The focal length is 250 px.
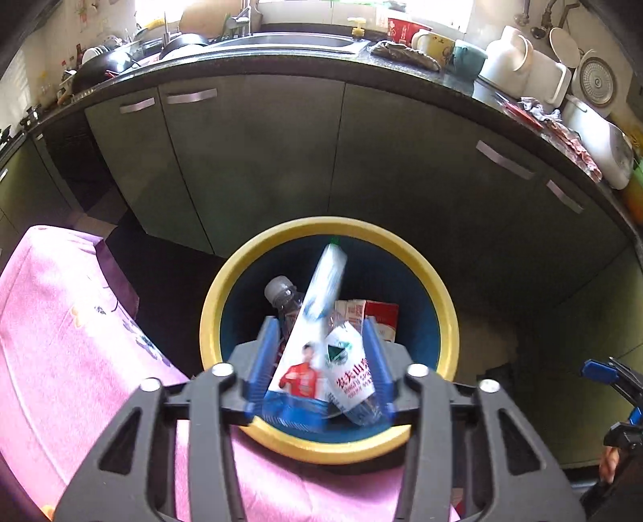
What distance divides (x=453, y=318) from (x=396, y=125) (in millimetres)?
312

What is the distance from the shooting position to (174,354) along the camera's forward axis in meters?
0.726

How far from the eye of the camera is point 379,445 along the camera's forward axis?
14.4cm

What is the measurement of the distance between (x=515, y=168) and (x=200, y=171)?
69.3cm

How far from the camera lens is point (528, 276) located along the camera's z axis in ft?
1.743

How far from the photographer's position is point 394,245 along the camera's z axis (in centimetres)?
25.3

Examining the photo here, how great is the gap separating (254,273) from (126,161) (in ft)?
2.338

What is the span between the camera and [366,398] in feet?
0.623

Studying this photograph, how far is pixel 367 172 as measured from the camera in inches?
17.59

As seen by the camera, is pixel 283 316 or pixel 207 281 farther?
pixel 207 281

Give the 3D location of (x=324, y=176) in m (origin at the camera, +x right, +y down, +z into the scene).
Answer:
(0.011, -0.175, 0.481)

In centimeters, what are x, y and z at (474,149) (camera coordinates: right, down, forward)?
(26.6, -19.5, 33.1)

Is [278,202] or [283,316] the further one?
[278,202]

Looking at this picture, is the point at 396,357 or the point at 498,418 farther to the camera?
the point at 396,357

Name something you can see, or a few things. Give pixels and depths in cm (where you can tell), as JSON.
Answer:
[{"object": "cluttered counter", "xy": [402, 52]}, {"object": "red carton", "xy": [377, 318]}, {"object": "water bottle", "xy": [350, 373]}, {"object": "tall white snack tube", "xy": [317, 318], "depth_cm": 18.2}, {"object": "yellow-rimmed bin", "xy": [426, 273], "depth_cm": 23.5}, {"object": "pink tablecloth", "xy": [71, 341]}]

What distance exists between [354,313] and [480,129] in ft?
1.164

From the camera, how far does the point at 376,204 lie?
0.506 meters

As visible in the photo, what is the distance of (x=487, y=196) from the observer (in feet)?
1.299
